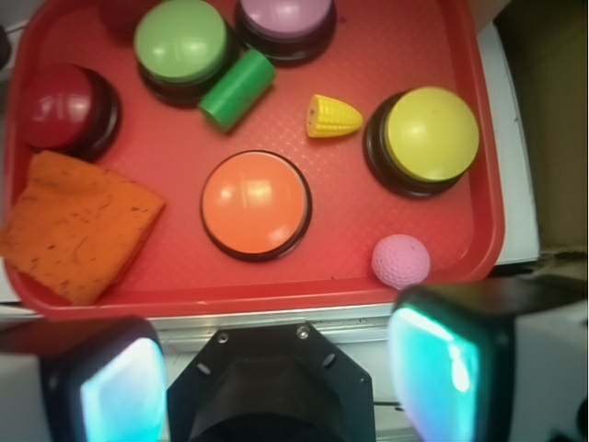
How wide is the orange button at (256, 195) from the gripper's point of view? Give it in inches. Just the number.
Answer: 3.1
